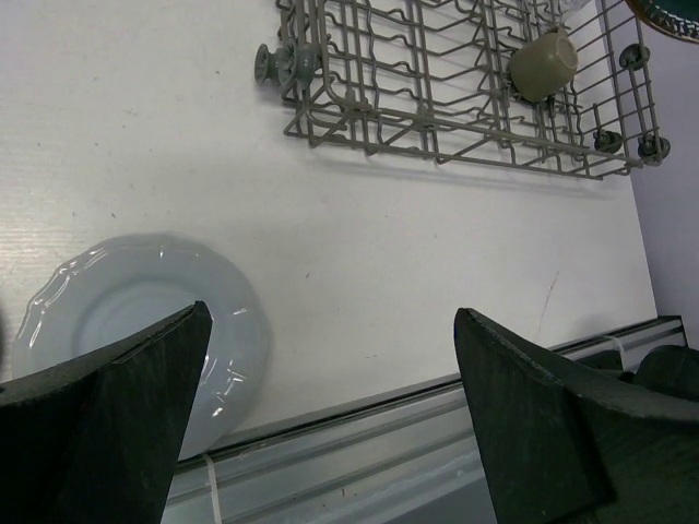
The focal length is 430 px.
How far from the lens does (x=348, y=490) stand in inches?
13.65

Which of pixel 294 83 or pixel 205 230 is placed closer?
pixel 205 230

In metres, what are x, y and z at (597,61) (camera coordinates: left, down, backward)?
(-0.344, -0.280, -0.582)

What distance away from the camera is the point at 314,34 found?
0.976 ft

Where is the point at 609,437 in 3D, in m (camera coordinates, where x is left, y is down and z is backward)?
(-0.038, 0.025, -0.061)

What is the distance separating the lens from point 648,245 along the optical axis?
663 mm

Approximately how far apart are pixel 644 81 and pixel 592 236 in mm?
195

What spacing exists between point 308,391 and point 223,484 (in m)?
0.089

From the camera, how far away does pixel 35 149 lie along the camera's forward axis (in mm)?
276

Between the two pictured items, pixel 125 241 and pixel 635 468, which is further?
pixel 125 241

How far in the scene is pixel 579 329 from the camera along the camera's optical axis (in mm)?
529

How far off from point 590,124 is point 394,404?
48.3cm

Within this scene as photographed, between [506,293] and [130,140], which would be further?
[506,293]

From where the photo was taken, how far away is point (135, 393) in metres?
0.099

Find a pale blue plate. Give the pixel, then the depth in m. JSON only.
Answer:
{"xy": [142, 317], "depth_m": 0.290}

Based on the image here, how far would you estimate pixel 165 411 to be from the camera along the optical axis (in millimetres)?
115

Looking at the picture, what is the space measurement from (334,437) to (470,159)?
0.983 feet

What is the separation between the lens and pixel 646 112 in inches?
24.70
